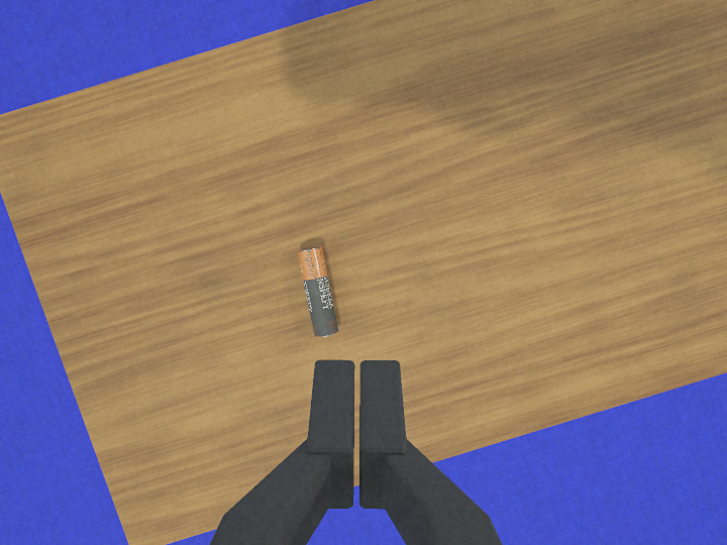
**Distance from the end of the fingers to the battery, please. No need to be exact.**
22 cm.

**How far to the left or right of where the gripper is pointing is the spot at pixel 683,312? No need to be exact.**
Right: 19 cm.

**how far is the spot at pixel 196,139 in front of gripper along the direction its pointing
No need to be exact.**
24 cm.

**If the gripper moves 50 cm in the direction it points, is it still short of the spot at pixel 445,77, or not?**
No.

**What advance is still needed to bring the fingertips level with the spot at pixel 683,312? No need to be exact.**
21 cm.

**Determine the left-right offset of the spot at pixel 445,77 from the fingertips. No need to be exact.**
Right: 5 cm.

